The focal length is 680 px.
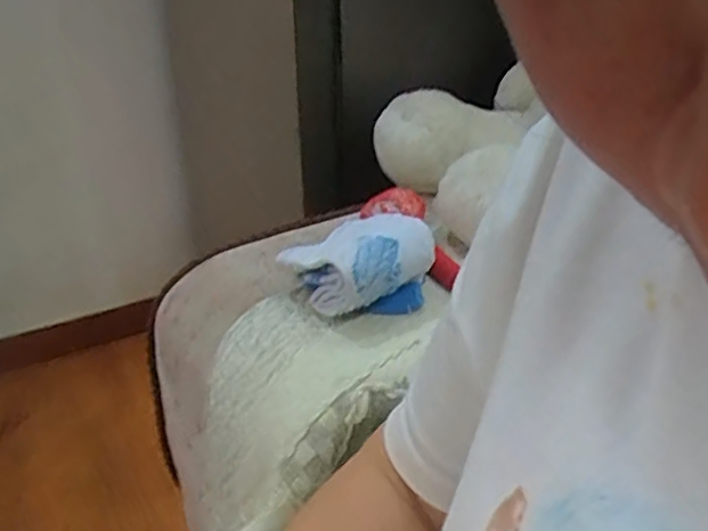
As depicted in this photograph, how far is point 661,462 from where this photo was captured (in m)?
0.19

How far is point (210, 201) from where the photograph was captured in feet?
4.19

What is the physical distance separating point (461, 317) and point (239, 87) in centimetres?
84.9

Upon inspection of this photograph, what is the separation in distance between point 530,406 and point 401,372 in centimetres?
29.5

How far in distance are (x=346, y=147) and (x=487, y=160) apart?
13.91 inches

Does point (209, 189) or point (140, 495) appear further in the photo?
point (209, 189)

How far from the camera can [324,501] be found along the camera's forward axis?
13.26 inches

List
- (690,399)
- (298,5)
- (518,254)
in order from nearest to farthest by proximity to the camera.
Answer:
(690,399), (518,254), (298,5)

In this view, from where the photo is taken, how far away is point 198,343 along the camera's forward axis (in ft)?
1.98

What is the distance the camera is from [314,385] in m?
0.50

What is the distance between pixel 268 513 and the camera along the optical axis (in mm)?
458

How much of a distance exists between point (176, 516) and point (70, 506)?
158mm

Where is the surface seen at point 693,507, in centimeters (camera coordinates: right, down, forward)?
(9.0, 6.4, 18.1)

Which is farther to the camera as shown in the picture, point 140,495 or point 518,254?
point 140,495

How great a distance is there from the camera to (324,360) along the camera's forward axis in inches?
20.51

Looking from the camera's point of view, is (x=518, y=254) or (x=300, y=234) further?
(x=300, y=234)

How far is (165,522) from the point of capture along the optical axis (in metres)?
1.06

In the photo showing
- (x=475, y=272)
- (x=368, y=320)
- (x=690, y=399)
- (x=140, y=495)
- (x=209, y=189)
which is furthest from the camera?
(x=209, y=189)

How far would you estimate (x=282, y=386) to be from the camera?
513 millimetres

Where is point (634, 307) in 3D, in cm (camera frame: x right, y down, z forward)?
(8.7, 1.3, 21.2)

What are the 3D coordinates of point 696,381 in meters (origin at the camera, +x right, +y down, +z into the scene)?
(0.095, 0.032, 0.188)

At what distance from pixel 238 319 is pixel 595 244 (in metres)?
0.41

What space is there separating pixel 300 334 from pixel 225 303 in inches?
3.73
